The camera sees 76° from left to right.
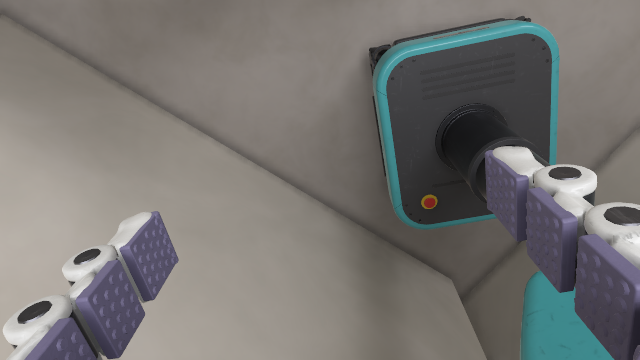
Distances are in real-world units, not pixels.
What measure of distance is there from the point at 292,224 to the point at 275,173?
0.27 meters

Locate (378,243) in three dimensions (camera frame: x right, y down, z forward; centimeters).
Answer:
(21.3, 23.1, 149.6)

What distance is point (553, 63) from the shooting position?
105.2 cm

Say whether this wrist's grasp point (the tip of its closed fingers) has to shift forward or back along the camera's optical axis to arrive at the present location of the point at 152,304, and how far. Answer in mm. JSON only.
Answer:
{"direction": "forward", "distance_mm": 573}

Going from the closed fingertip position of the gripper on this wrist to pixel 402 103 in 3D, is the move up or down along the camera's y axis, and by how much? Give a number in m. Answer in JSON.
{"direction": "up", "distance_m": 0.215}

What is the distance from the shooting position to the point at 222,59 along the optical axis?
128.8 cm

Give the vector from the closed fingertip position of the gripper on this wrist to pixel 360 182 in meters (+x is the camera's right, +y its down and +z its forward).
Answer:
(0.143, -0.001, 1.308)

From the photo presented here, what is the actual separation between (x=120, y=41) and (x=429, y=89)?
942mm

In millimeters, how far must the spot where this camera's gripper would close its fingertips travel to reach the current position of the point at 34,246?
717

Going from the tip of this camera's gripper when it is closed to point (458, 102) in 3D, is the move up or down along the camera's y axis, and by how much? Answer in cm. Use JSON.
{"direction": "up", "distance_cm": 21.7}

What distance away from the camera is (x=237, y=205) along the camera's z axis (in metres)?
1.15

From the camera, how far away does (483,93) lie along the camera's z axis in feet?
3.56

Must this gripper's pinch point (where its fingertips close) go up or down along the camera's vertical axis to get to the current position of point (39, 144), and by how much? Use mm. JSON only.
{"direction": "up", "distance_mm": 86}

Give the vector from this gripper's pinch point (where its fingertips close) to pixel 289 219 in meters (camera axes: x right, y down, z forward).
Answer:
(-0.094, 0.110, 1.104)

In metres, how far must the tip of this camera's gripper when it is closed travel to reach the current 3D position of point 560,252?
0.08

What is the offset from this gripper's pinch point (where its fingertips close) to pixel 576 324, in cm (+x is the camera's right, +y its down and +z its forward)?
(25.6, 13.4, 26.2)

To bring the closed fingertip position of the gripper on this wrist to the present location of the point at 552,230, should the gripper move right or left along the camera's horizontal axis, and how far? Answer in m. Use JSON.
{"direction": "right", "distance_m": 0.057}

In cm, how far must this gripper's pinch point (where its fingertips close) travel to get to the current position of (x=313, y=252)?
105.0

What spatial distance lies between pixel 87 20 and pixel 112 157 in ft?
1.77

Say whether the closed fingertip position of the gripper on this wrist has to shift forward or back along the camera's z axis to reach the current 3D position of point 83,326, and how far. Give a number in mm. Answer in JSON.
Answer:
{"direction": "back", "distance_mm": 37}
